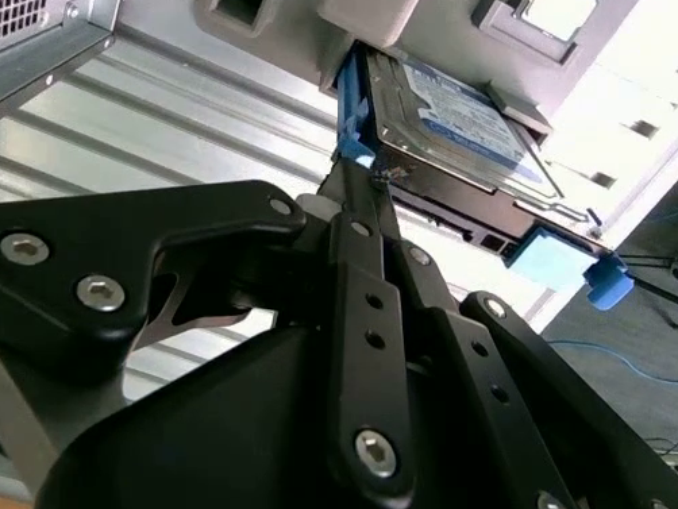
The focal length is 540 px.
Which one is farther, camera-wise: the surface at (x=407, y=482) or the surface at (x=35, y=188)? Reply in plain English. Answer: The surface at (x=35, y=188) is further away.
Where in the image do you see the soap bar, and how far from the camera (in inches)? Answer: I can't tell, because I don't see any soap bar.
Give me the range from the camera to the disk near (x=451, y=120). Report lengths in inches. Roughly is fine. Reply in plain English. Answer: Estimated at 9 in.
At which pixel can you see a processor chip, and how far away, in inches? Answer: This image doesn't seem to have a processor chip in it.
